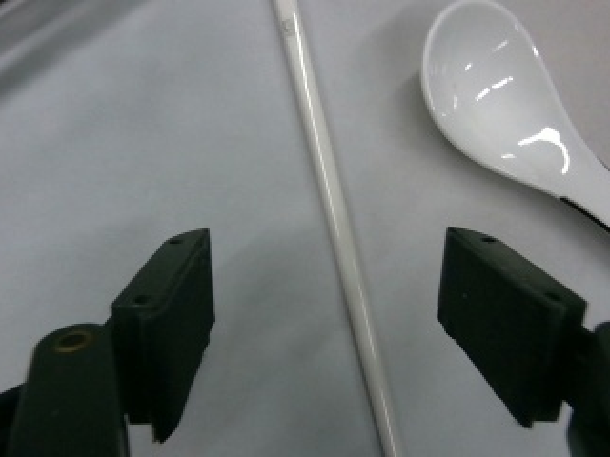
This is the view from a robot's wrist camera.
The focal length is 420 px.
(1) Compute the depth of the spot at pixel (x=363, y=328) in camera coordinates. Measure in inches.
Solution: The camera is 5.2 inches from the spot at pixel (x=363, y=328).
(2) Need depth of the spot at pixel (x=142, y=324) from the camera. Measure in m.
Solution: Roughly 0.063 metres.
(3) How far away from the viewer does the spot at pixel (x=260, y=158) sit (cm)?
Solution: I'd estimate 13.3 centimetres.
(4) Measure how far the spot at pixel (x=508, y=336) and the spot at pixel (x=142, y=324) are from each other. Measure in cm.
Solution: It's about 6.5 centimetres.
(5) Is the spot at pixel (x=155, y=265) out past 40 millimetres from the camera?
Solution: yes
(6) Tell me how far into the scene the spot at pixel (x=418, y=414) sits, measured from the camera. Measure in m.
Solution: That's 0.133 metres.
